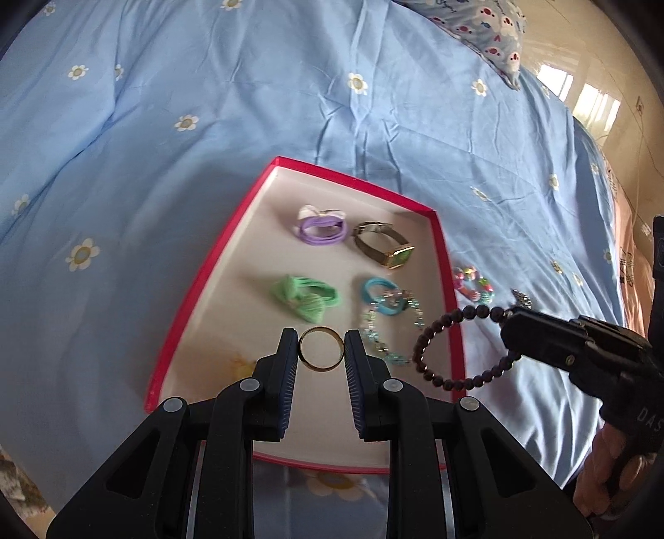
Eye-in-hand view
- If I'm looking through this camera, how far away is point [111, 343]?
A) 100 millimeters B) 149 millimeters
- B) 149 millimeters
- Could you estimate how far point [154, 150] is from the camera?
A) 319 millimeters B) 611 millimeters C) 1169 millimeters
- A) 319 millimeters
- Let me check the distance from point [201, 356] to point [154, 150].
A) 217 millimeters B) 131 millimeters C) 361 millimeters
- C) 361 millimeters
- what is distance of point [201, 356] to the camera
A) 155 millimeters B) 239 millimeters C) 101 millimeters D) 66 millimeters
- A) 155 millimeters
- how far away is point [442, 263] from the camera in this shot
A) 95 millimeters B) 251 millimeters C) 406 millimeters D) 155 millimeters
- B) 251 millimeters
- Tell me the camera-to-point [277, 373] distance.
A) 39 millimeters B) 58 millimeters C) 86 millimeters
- C) 86 millimeters
